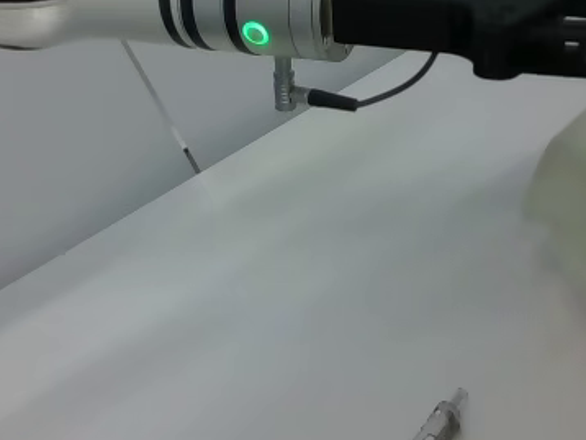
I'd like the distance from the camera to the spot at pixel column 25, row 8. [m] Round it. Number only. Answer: 0.49
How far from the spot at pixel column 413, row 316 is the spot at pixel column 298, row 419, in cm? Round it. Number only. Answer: 8
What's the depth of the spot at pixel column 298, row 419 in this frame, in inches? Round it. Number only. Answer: 20
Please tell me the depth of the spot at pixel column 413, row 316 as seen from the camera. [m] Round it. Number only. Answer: 0.53
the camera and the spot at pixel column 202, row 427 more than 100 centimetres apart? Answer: no
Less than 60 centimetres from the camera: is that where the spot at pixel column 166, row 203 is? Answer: no
